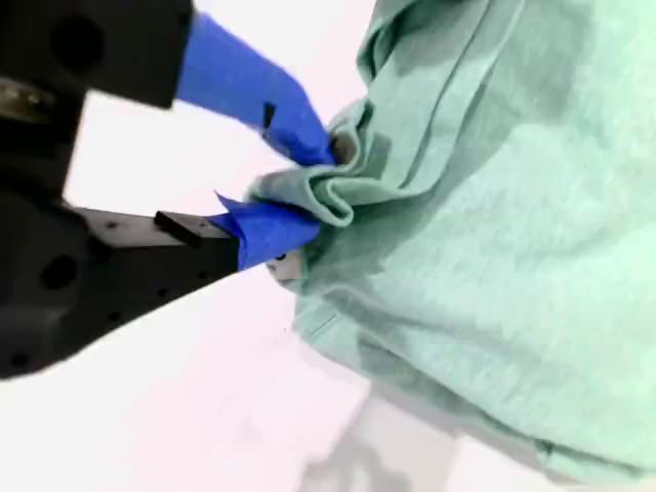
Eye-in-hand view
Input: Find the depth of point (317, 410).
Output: That's 16.4 centimetres.
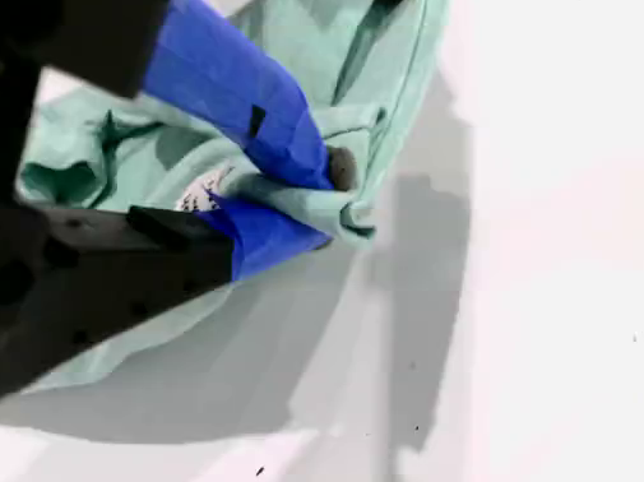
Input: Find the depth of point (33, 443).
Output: That's 18.5 centimetres.
